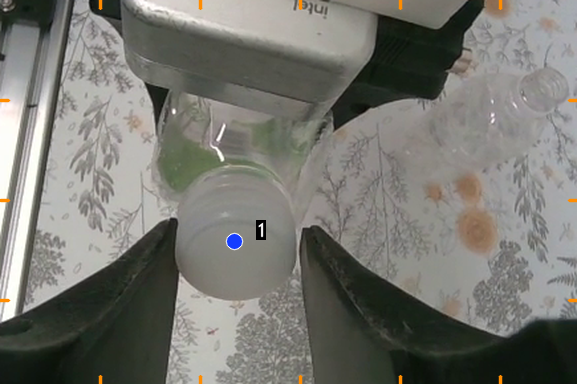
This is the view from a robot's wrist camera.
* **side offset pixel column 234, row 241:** 1 mm to the left
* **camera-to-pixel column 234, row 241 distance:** 135 mm
